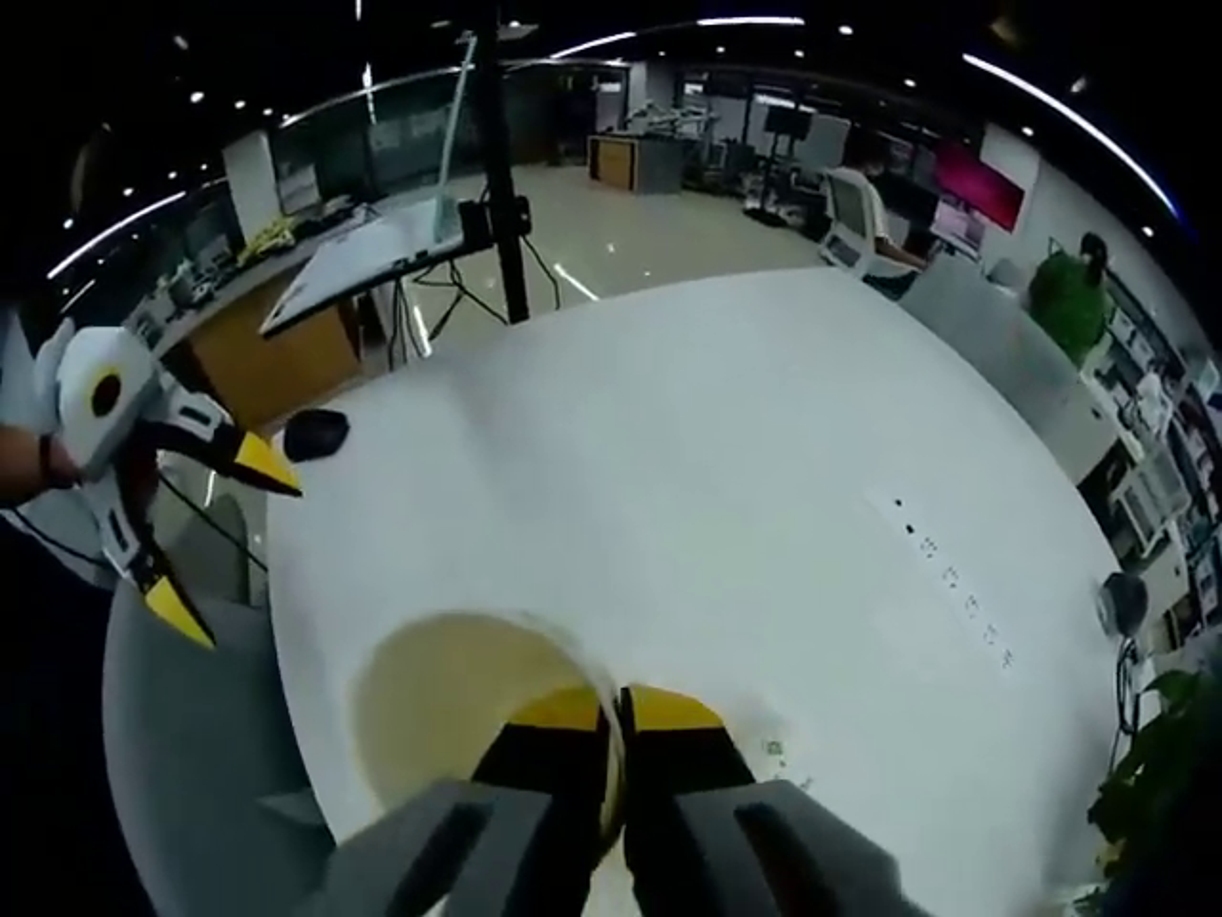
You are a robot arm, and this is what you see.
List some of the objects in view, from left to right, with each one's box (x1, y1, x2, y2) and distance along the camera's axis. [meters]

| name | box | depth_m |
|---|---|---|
| black computer mouse | [283, 409, 349, 462] | 0.360 |
| wooden cabinet | [588, 136, 638, 191] | 3.294 |

